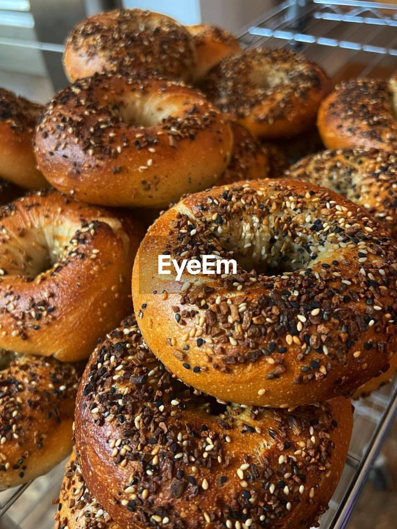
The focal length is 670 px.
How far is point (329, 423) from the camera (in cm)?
29.3
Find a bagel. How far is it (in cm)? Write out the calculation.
Location: (132, 141)
Edge pixels: (35, 139), (232, 144)
Apparent size = sqrt((232 - 35)^2 + (144 - 139)^2) = 197 px
Physical size ≈ 10.3 cm
Distance = focal length * physical size / apparent size = 670 * 10.3 / 197 = 35.0 cm
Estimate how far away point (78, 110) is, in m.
0.354
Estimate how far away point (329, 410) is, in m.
0.297
